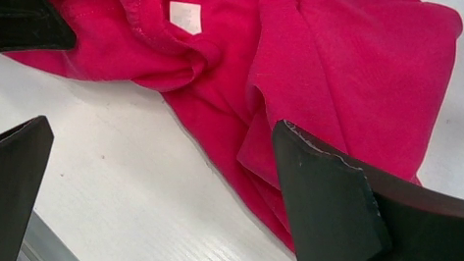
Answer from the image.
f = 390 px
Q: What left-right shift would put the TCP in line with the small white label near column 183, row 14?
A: Should be 1.1 centimetres to the right.
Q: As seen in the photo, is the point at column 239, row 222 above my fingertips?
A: No.
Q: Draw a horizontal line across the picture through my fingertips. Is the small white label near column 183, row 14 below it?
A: No.
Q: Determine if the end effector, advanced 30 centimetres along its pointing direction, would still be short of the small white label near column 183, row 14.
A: No.
